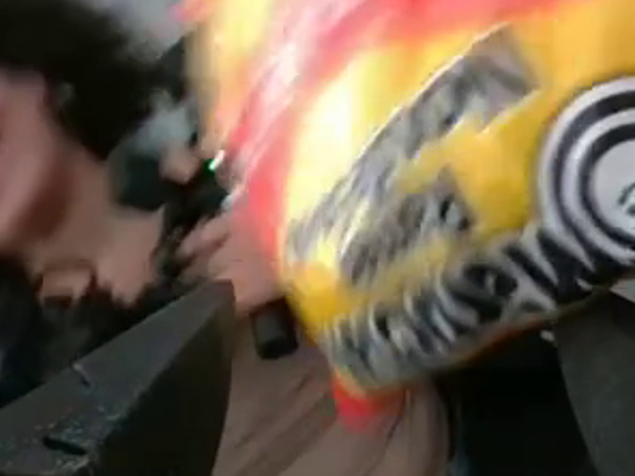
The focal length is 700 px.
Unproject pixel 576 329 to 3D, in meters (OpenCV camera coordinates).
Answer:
(0.037, 0.013, 0.099)

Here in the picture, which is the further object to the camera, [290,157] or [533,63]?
[290,157]

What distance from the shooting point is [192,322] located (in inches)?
3.52

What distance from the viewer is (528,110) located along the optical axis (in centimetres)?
7.9

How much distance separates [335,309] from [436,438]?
1.882ft

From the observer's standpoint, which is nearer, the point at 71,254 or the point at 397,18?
the point at 397,18

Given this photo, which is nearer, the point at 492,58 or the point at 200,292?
the point at 492,58

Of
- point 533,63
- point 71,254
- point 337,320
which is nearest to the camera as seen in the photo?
point 533,63

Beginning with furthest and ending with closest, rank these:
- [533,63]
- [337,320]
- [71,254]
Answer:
[71,254] > [337,320] > [533,63]

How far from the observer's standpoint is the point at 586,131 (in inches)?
3.03

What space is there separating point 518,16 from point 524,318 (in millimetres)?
37

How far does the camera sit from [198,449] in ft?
0.288

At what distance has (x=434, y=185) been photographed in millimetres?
86

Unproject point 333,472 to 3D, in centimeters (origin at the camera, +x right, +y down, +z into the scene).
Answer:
(1.5, 20.3, 61.9)

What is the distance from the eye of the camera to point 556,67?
0.252ft

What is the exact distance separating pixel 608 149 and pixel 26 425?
66 millimetres

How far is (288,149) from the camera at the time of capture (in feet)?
0.327

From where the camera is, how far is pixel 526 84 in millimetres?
79

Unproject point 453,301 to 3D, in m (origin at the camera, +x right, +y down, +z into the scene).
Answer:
(0.018, 0.008, 0.090)

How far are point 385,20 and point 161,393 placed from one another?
0.174 ft

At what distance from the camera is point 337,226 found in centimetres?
9.4
